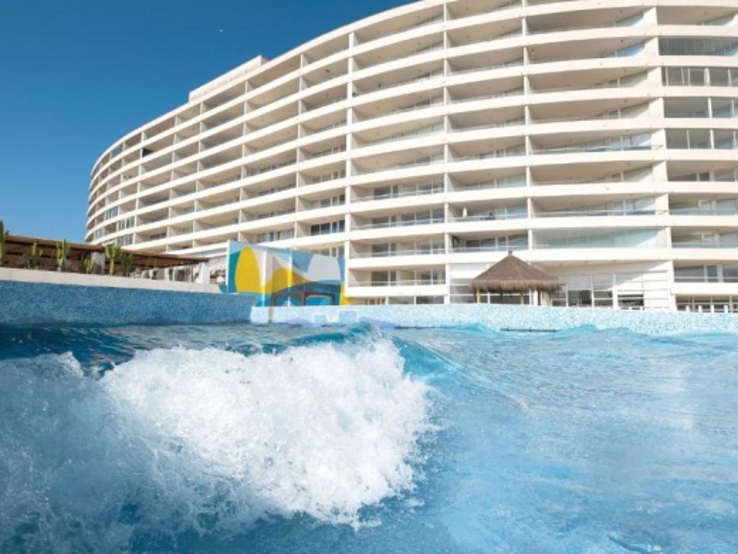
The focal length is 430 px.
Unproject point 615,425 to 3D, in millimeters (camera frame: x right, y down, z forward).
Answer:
(2789, 1676, 4717)

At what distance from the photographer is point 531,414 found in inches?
208

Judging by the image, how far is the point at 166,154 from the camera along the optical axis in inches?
1652

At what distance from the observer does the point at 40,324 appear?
11.3m

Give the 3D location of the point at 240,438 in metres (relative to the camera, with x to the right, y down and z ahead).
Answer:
(-0.93, 1.18, 3.24)

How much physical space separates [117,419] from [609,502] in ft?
11.4

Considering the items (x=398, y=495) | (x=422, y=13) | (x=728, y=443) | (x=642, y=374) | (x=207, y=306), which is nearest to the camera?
(x=398, y=495)

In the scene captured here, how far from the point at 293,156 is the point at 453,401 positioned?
30760mm

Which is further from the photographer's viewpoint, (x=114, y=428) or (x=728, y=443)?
(x=728, y=443)

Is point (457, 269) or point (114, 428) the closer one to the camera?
point (114, 428)

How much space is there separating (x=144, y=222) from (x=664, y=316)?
148 ft

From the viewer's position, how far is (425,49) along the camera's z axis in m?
28.1

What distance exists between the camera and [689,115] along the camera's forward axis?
22.6 metres

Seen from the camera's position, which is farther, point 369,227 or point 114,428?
point 369,227

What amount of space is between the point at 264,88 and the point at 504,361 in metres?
32.0

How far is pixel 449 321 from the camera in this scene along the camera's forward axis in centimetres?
1723

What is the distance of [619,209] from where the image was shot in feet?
74.1

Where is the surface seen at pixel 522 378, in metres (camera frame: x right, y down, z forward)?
(2.77, 1.82, 7.58)

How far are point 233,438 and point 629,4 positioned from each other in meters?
29.4

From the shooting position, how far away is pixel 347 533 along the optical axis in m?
2.57

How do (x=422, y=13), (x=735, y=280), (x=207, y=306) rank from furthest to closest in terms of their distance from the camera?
(x=422, y=13) > (x=735, y=280) > (x=207, y=306)

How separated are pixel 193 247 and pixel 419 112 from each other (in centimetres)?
2203

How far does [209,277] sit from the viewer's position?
25341 millimetres
